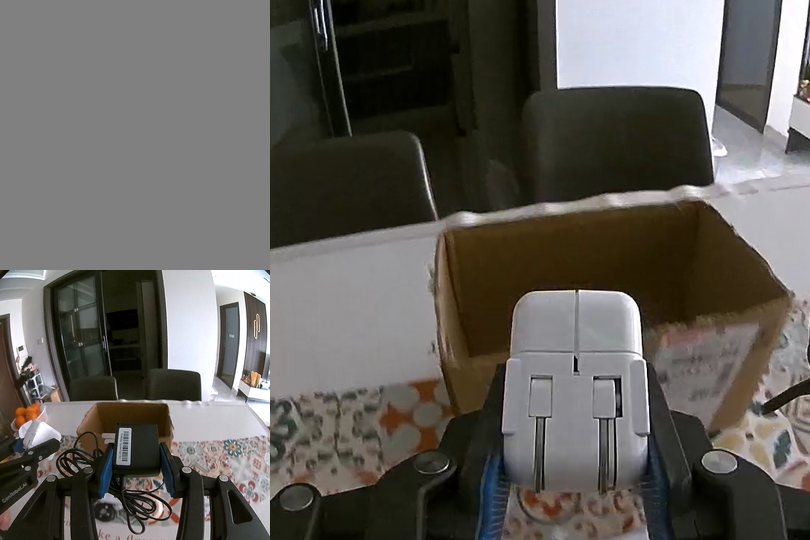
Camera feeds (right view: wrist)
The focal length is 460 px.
is the white plug adapter @ (576,389) over 4.4cm wide
Reply YES or NO.
=> NO
Identify the one closer to the camera: the open cardboard box @ (567,254) or the white plug adapter @ (576,389).
=> the white plug adapter
From the white plug adapter @ (576,389), how far is the open cardboard box @ (567,254)?
=> about 32cm
